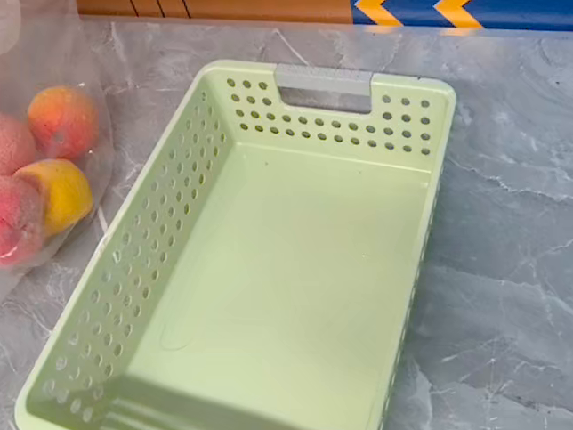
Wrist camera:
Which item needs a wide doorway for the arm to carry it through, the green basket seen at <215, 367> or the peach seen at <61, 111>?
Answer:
the green basket
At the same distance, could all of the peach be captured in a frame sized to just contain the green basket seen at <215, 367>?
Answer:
yes
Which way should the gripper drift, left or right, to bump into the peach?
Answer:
left
